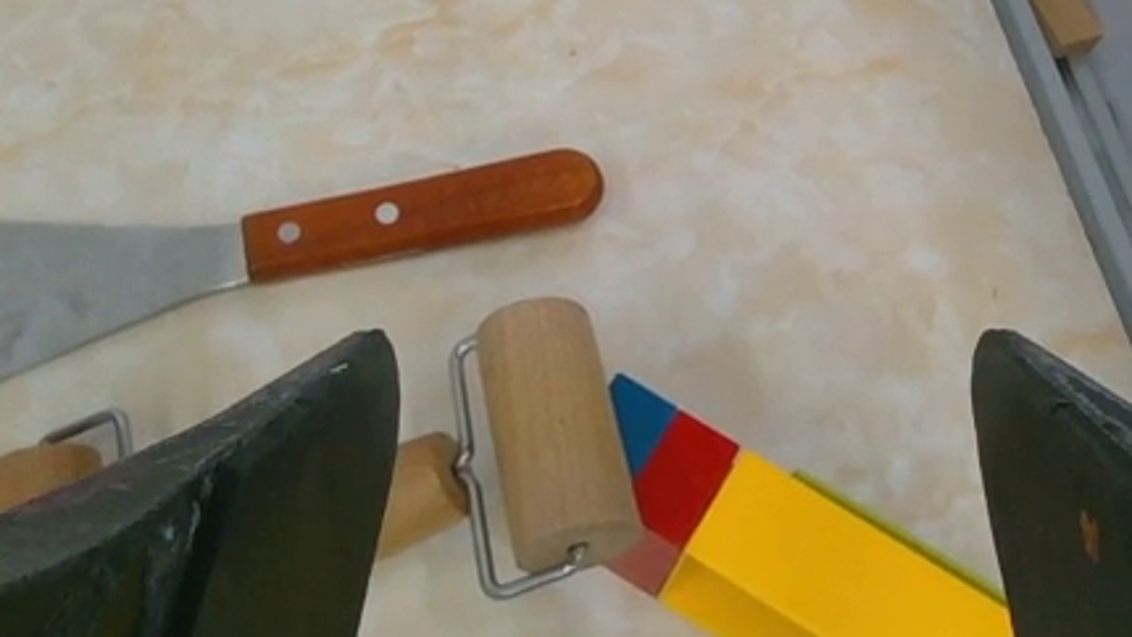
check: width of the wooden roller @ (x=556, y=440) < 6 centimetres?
Yes.
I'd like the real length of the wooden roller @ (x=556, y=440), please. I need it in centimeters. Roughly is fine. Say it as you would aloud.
Six centimetres.
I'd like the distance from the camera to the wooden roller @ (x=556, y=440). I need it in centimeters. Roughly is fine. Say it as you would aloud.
Twenty-six centimetres.
